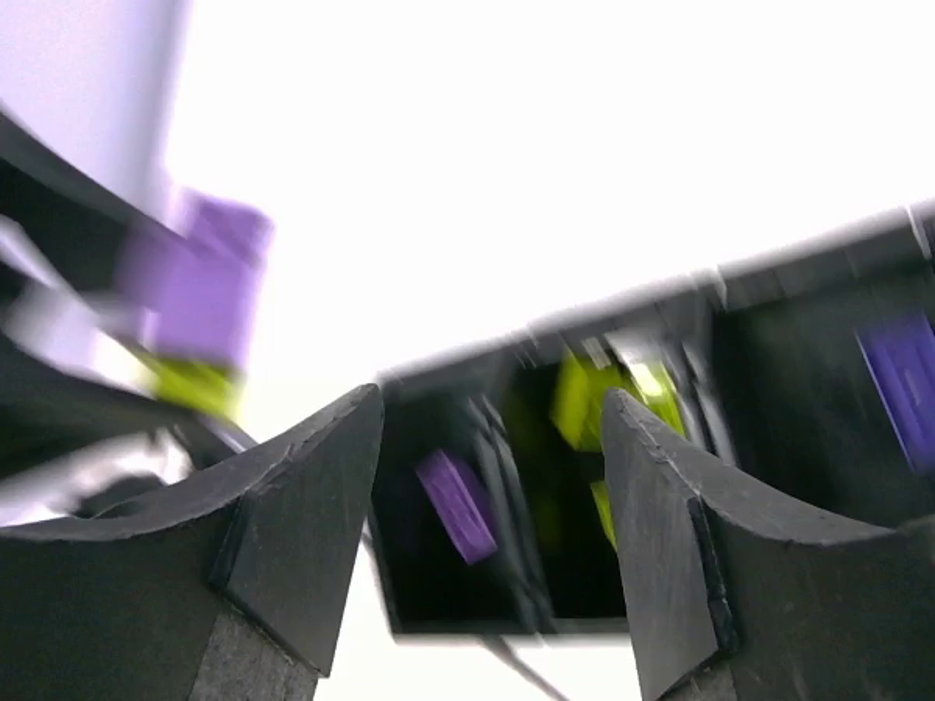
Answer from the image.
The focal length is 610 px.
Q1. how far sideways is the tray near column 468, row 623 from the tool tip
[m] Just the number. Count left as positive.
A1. 0.020

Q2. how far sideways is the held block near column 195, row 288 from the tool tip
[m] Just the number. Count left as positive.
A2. 0.087

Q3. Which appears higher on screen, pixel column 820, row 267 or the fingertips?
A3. pixel column 820, row 267

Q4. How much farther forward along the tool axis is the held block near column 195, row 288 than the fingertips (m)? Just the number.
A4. 0.040

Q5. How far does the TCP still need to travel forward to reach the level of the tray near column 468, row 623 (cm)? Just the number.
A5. 1.2

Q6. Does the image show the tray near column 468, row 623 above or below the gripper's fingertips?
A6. below

